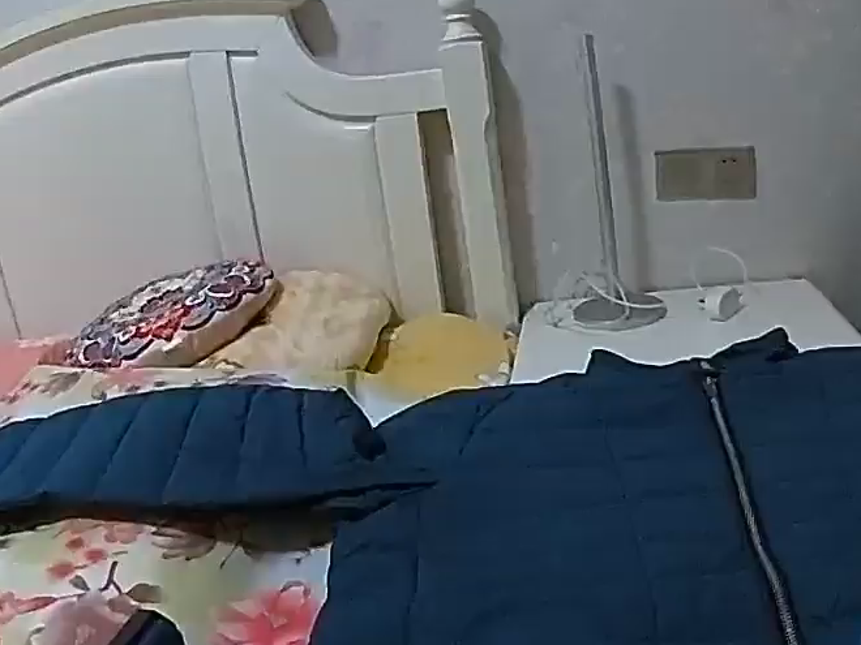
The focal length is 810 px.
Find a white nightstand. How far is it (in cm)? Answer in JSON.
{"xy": [783, 297], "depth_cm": 128.4}
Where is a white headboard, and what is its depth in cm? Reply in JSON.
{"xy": [131, 138], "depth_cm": 132.2}
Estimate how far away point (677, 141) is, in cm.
130.4
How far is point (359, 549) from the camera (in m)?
0.49
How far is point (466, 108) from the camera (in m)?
1.25
